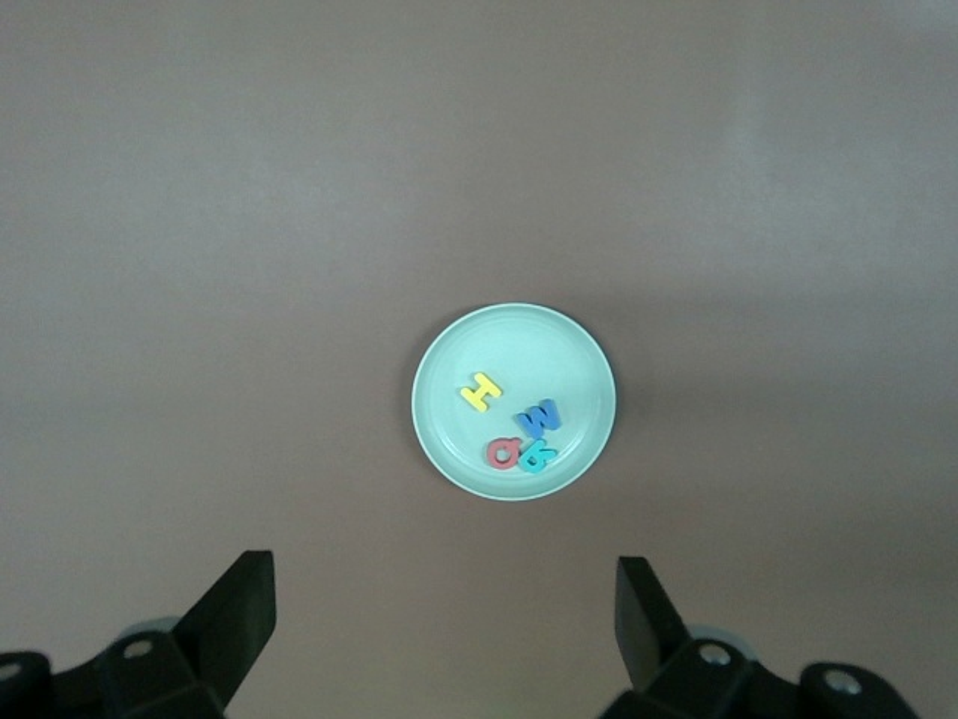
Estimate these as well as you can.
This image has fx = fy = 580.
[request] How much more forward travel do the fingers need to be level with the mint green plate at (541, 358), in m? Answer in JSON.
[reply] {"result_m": 0.428}
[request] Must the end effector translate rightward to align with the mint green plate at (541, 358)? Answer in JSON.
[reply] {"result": true}
